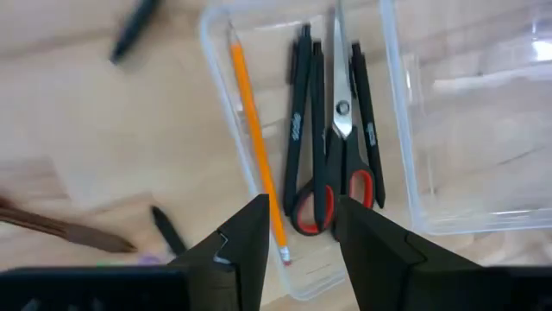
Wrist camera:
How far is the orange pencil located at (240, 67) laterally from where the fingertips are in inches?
1.5 in to the left
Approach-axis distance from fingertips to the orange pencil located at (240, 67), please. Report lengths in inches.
around 4.3 in
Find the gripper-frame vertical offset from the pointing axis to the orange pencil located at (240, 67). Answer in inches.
1.9 in up
